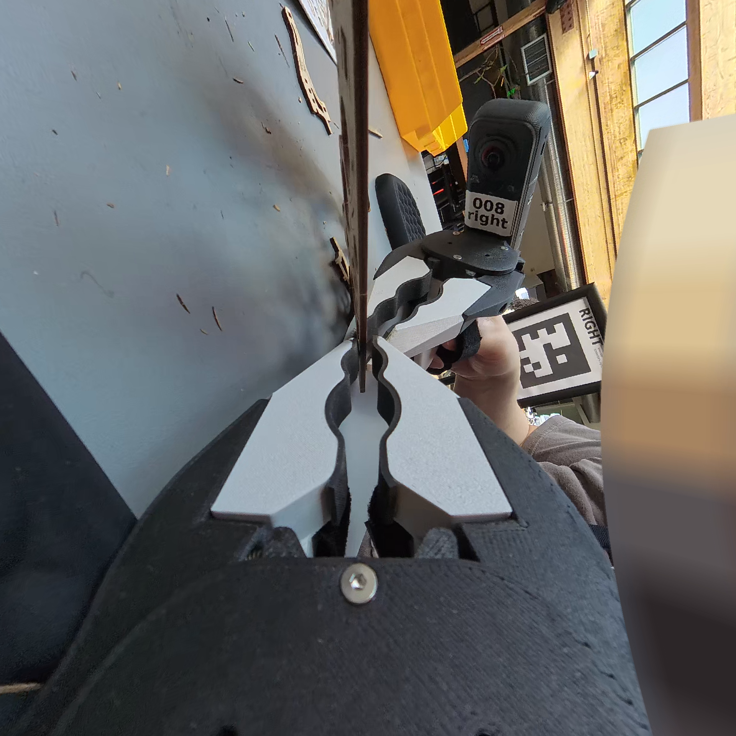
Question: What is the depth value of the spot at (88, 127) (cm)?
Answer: 8.8 centimeters or so.

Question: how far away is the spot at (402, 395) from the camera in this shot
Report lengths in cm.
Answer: Roughly 9.7 centimeters from the viewpoint.

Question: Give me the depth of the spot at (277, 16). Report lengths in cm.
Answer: Depth: 20.9 centimeters.

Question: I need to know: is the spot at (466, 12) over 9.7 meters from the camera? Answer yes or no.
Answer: no

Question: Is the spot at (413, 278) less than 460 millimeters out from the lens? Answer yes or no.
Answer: yes

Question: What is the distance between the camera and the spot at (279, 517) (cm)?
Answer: The depth is 6.4 centimeters.

